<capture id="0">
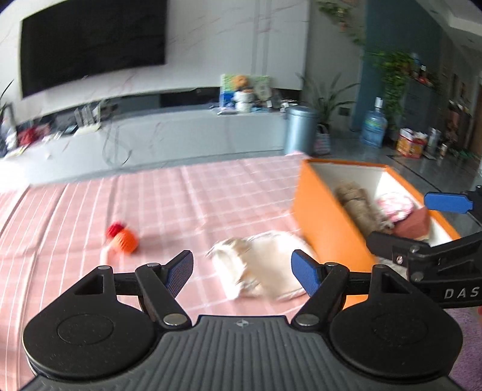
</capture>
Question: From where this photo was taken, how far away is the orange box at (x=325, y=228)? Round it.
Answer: 12 inches

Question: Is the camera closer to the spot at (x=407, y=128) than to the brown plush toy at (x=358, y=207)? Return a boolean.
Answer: false

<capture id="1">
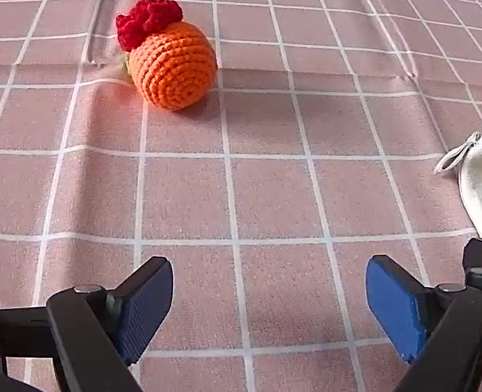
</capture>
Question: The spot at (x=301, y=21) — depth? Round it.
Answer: 12 inches

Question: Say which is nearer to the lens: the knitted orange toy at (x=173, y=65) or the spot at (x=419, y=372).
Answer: the spot at (x=419, y=372)

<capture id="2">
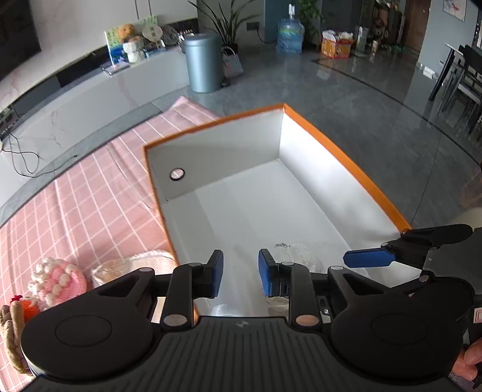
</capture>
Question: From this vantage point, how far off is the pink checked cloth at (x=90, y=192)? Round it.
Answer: 14 inches

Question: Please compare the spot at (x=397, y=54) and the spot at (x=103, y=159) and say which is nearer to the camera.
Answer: the spot at (x=103, y=159)

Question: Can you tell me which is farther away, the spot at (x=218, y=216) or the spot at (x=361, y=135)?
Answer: the spot at (x=361, y=135)

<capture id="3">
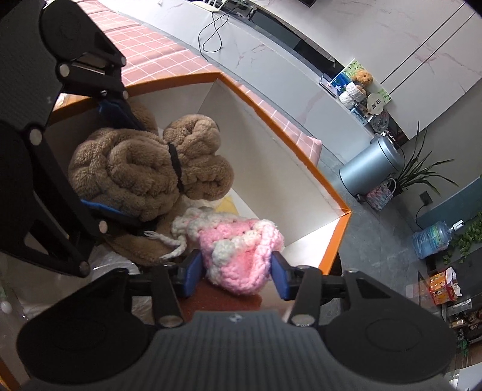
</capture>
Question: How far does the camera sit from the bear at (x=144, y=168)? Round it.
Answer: 5 inches

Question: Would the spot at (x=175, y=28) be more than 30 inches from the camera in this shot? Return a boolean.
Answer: true

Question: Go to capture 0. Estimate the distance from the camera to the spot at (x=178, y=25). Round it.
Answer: 48 inches

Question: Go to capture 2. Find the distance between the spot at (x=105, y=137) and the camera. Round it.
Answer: 46 inches

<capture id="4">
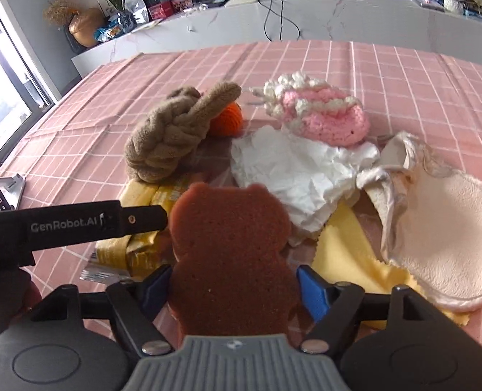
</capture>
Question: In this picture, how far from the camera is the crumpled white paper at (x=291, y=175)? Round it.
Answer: 8 inches

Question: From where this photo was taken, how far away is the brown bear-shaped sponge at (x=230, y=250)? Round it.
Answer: 5 inches

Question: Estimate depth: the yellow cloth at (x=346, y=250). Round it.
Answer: 6 inches

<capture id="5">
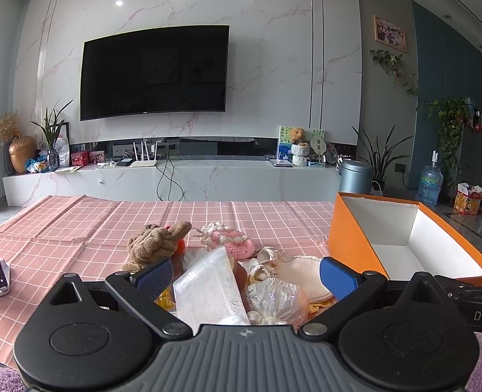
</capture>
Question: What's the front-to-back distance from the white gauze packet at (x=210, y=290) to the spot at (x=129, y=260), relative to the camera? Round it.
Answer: 6 inches

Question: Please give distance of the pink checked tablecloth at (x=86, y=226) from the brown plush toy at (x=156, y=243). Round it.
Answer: 13 inches

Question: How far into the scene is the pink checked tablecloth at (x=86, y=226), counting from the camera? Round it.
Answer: 20 inches

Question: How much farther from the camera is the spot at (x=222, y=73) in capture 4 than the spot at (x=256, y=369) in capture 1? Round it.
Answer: 9 inches

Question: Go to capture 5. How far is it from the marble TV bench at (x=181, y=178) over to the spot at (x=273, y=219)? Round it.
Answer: 46 inches

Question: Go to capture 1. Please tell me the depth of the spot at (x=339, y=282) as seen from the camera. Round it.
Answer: 8 inches

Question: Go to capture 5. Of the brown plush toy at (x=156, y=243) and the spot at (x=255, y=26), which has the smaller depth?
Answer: the brown plush toy at (x=156, y=243)

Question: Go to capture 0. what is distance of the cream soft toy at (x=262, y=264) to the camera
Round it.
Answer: 13 inches

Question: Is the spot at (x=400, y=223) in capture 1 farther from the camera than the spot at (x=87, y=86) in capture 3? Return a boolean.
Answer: true

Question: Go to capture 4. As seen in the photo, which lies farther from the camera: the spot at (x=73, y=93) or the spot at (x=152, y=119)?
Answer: the spot at (x=73, y=93)

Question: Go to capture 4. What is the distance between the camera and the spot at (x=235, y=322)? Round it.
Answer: 5 inches

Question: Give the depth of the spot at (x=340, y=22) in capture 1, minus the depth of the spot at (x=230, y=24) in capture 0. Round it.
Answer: -40 inches

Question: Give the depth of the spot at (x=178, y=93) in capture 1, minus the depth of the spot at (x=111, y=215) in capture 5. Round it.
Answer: -14 inches

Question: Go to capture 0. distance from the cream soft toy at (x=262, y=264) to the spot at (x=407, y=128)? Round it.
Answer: 110 inches

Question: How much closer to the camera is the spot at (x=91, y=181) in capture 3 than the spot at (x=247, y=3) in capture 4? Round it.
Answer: 42 inches

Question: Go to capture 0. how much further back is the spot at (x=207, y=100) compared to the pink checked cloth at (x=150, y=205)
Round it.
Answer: 47 inches

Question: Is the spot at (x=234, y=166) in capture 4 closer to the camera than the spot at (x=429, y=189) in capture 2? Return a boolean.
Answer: true

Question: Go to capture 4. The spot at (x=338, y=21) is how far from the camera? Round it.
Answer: 43 inches

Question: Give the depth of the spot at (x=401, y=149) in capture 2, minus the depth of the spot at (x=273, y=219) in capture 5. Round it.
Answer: 20 inches

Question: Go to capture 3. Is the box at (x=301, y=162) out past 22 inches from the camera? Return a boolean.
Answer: false

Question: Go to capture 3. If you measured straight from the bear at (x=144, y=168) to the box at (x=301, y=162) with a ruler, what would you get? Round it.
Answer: 6 inches

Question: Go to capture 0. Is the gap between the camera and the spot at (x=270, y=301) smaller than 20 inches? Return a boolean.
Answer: true

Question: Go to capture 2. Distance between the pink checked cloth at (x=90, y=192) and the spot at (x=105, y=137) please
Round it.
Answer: 42 inches

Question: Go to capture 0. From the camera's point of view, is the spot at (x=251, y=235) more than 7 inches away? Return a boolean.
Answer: true

